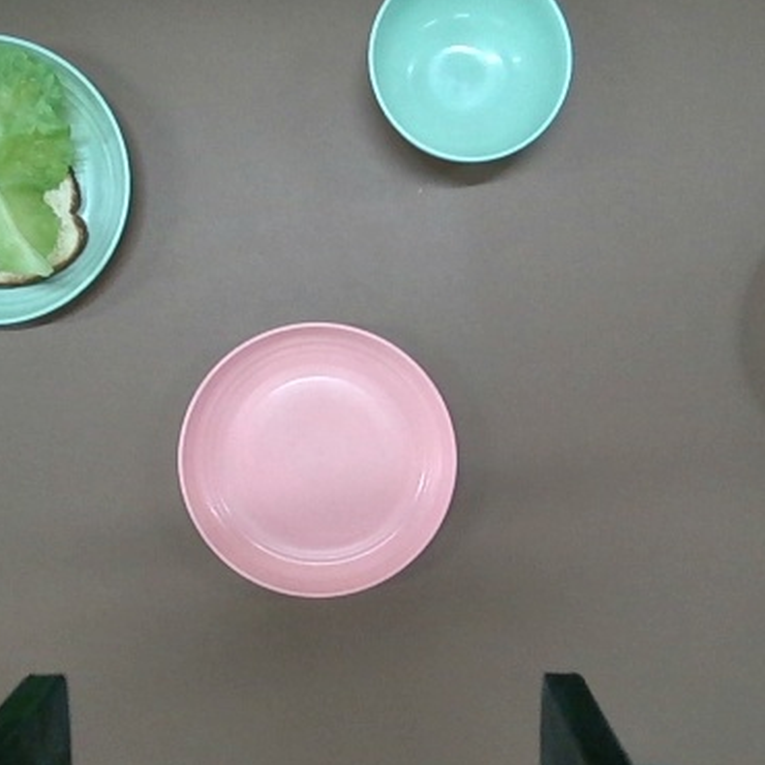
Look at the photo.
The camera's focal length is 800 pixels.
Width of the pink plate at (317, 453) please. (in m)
0.195 m
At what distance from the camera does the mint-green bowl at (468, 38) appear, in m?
0.561 m
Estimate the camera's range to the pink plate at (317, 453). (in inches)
23.0 in
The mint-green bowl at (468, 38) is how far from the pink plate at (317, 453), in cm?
31.3 cm
